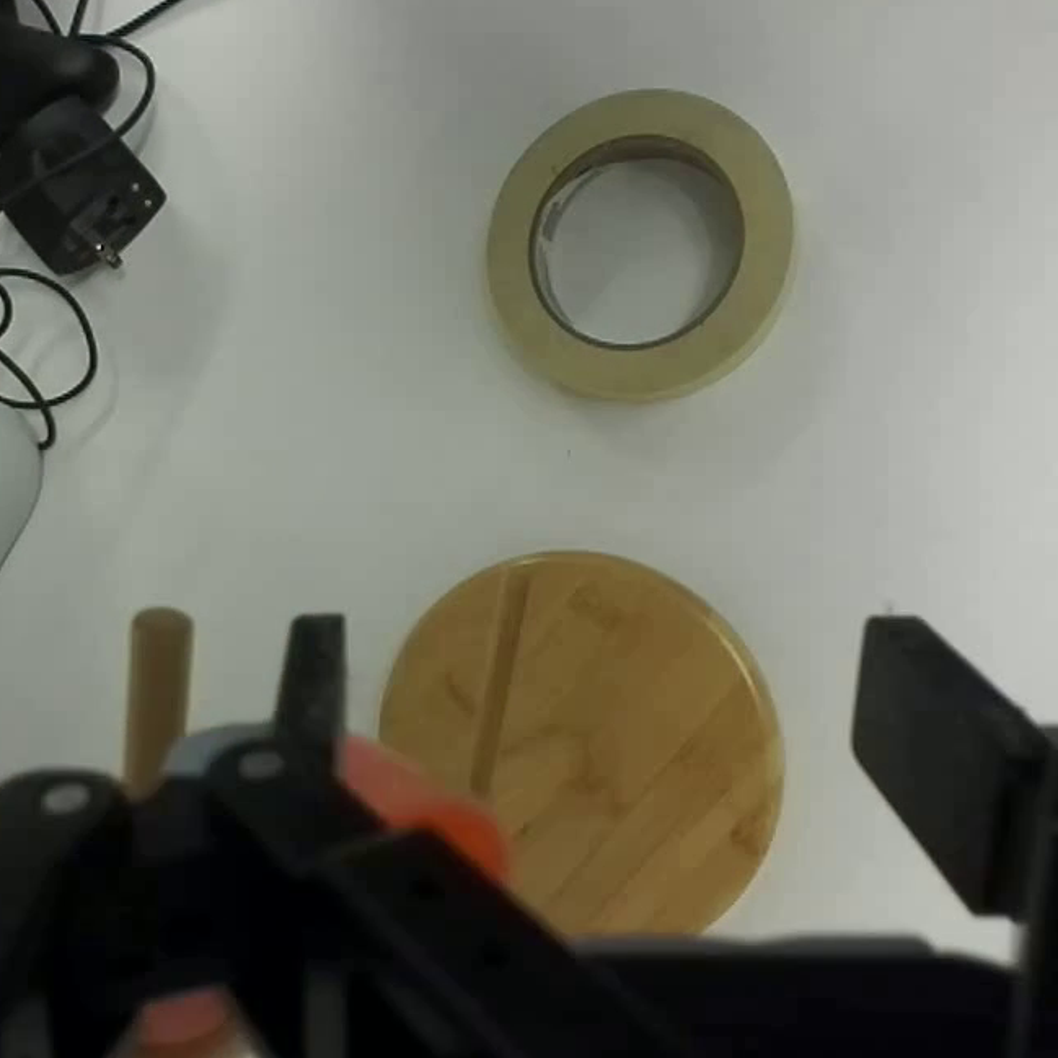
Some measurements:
Which has fewer pixel columns between it and the image's right edge: the tape roll at pixel <638, 126> or the black plug at pixel <80, 211>?
Options: the black plug | the tape roll
the tape roll
Suppose the frame were flipped horizontally; would the black plug at pixel <80, 211> then be leftward of the tape roll at pixel <638, 126>?
Options: yes | no
no
